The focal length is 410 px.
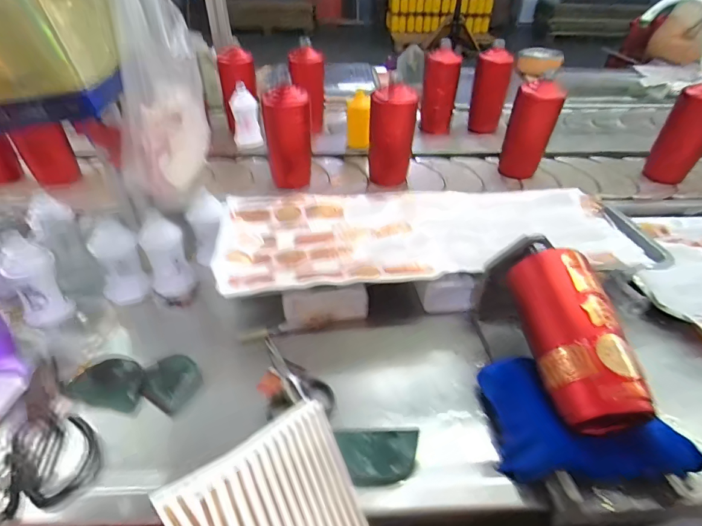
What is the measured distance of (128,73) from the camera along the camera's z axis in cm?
42.9

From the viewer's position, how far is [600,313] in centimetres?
37.4

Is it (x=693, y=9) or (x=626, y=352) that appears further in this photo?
(x=693, y=9)

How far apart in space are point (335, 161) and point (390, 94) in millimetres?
203

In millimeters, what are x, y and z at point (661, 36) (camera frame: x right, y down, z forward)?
(1134, -829, 1484)

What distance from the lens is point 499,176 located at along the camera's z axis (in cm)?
79.5

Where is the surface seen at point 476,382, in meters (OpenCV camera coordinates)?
(0.140, 0.133, 0.451)

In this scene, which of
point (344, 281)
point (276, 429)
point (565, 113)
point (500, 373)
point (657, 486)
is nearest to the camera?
point (276, 429)

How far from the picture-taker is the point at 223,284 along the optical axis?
49.9 centimetres

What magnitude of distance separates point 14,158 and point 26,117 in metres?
0.532

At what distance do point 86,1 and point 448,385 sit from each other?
520 mm

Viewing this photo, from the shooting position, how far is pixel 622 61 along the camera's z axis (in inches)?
81.38

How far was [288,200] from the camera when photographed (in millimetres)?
658

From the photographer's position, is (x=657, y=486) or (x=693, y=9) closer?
(x=657, y=486)

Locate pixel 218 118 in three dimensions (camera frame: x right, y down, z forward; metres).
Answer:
(-0.334, -0.365, 1.023)

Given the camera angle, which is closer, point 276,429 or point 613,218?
point 276,429

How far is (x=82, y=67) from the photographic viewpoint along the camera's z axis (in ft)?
1.191

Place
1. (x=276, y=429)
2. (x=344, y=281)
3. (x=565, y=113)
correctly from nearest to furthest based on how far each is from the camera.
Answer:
(x=276, y=429)
(x=344, y=281)
(x=565, y=113)

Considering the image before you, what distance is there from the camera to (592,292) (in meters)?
0.393

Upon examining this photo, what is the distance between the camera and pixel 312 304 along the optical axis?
0.518 m

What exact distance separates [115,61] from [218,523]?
430 millimetres

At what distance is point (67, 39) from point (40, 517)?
1.346 feet

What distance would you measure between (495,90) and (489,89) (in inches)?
0.52
